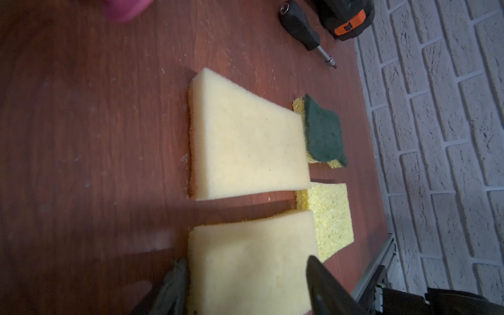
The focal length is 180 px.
### In the gripper frame, what is the left/right and up/down move toward the screwdriver? Reply in plain English.
Move 5.6 centimeters right and 13.8 centimeters up.

### Work out how far the screwdriver is from the camera's viewpoint. Reply in plain English.
21.9 centimeters.

### Would you say the pale yellow sponge at x=324, y=199 is left or right of the gripper? Reply in plain English.
Right, as far as I can tell.

